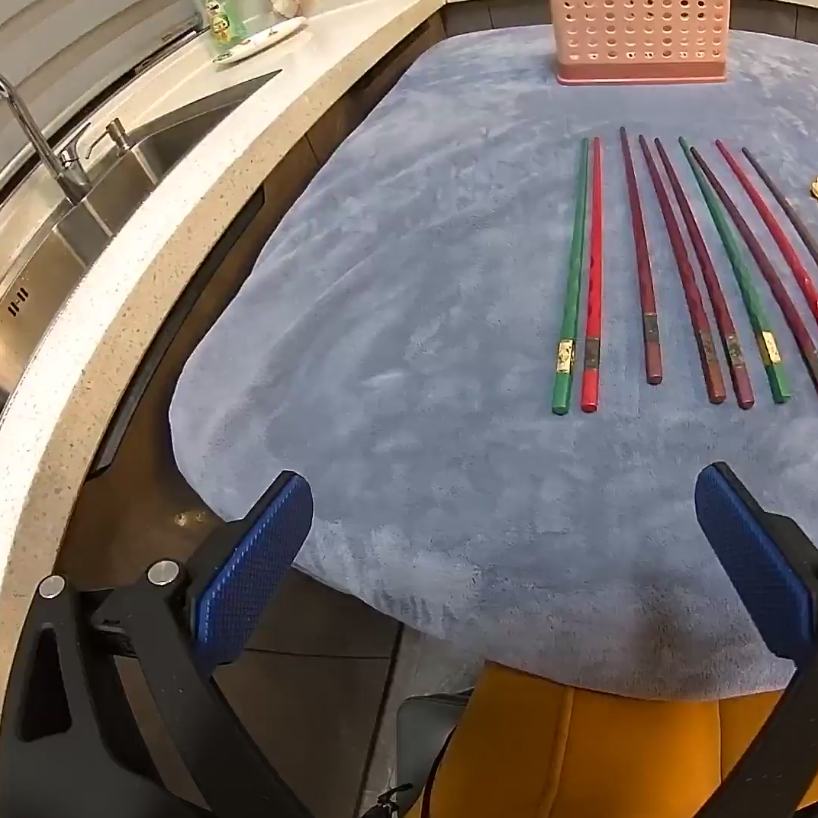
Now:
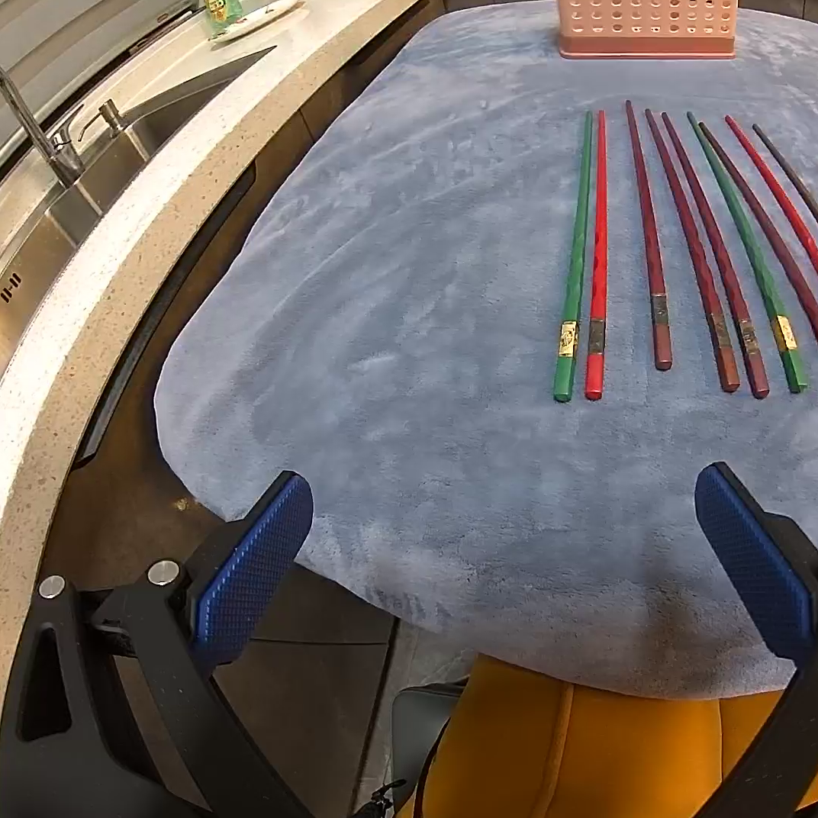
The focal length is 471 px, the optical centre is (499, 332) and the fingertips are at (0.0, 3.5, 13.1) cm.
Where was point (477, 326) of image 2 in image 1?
[481, 345]
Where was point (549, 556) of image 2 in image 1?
[550, 557]
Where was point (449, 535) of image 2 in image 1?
[456, 539]
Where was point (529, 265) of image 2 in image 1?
[529, 287]
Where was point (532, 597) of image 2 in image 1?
[534, 597]
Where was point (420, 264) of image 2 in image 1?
[426, 287]
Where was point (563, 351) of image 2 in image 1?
[561, 367]
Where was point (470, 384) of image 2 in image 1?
[474, 399]
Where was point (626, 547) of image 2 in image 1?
[622, 549]
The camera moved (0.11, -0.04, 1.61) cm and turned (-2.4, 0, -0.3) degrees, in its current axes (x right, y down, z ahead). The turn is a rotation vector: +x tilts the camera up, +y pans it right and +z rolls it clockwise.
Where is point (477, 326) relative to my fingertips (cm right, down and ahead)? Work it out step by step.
Match in image 1: (481, 345)
Lens distortion: small
Corrected for the turn = (481, 345) rotated by (2.4, 0, 0.3) degrees = (481, 325)
Shift in x = 481 - 477 = 4 px, too small to triangulate
Estimated depth ≈ 23.4 cm
Right of the camera = (x - centre x) · depth / focal length = (477 - 499) · 23.4 / 471 = -1.1 cm
Down from the camera = (y - centre y) · depth / focal length = (326 - 332) · 23.4 / 471 = -0.3 cm
From the fingertips = (right, down, depth) - fingertips = (-1.1, -0.3, 23.4) - (0.0, 3.5, 13.1) = (-1.1, -3.8, 10.3) cm
If I closed now, would that point be between the fingertips? no
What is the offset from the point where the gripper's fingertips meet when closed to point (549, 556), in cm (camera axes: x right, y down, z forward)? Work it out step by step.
Match in image 1: (550, 557)
Lens distortion: too large to triangulate
Estimated depth ≈ 16.7 cm
Right of the camera ≈ 1.9 cm
Down from the camera ≈ 8.7 cm
From the fingertips = (right, down, depth) - fingertips = (1.9, 8.7, 16.7) - (0.0, 3.5, 13.1) = (1.9, 5.2, 3.6) cm
If I closed now, would that point be between the fingertips? no
